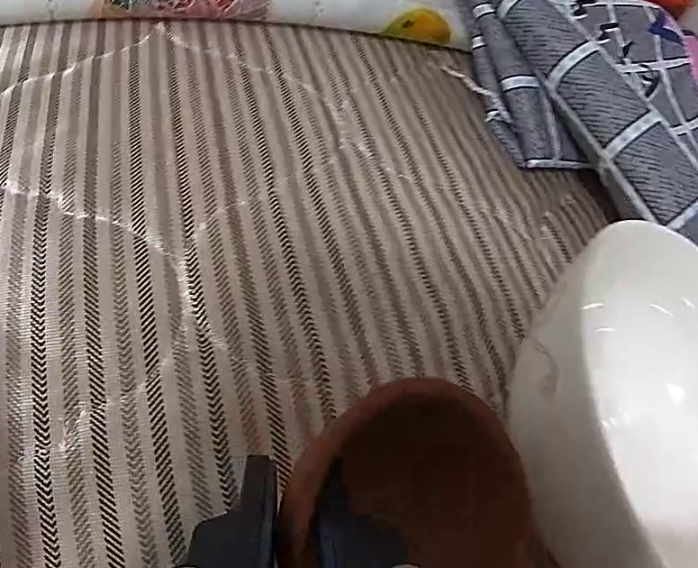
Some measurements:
(1) nearer the camera? the point at 661,404 or the point at 309,430
A. the point at 661,404
B. the point at 309,430
Solution: B
(2) How much distance separates the camera from the point at 41,534?
A. 0.109 m
B. 0.468 m
C. 0.053 m
D. 0.226 m
Solution: A
(3) how far away is the point at 462,424 from the camera in this shot
A. 0.129 m
B. 0.269 m
Solution: A
(4) how far the point at 544,436 from the point at 661,404
A. 0.022 m
B. 0.084 m
C. 0.043 m
D. 0.163 m
Solution: B
